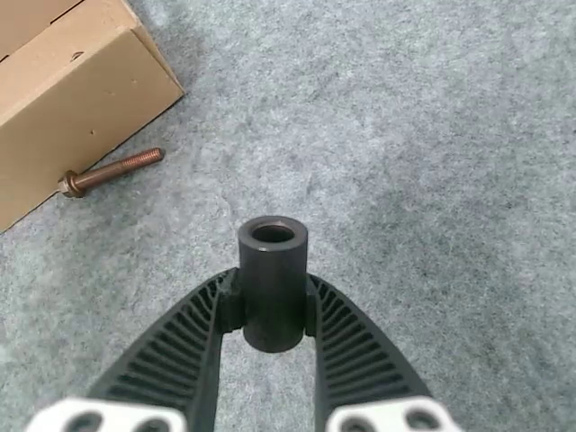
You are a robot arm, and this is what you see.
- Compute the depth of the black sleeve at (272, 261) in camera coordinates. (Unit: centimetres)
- 11.1 centimetres.
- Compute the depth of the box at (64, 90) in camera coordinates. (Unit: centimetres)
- 25.0 centimetres.
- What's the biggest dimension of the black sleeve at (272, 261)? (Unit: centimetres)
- 4.2 centimetres.
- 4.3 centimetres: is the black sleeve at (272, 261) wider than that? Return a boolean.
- False
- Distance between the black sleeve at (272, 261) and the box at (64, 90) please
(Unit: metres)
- 0.214 metres.
